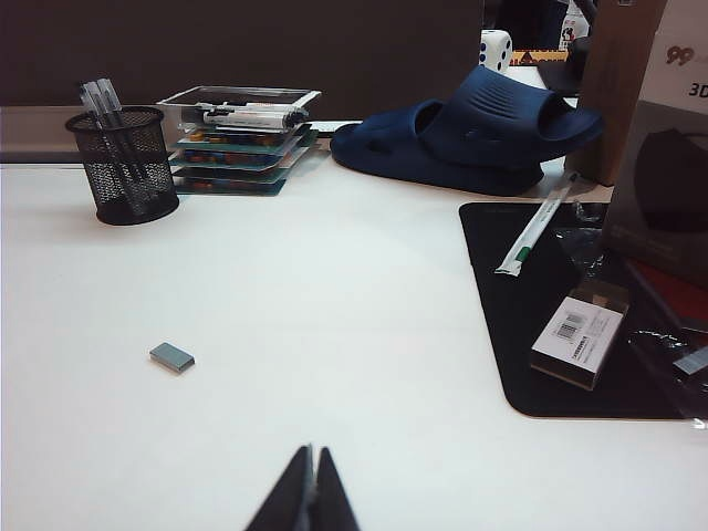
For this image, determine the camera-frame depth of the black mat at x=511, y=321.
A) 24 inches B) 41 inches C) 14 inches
C)

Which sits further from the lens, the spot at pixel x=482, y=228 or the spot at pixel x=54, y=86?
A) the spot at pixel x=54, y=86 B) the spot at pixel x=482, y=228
A)

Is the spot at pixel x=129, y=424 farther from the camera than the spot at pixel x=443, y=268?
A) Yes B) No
B)

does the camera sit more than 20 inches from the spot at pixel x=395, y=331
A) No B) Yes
A)

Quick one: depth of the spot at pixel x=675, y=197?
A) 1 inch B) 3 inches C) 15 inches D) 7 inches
C)

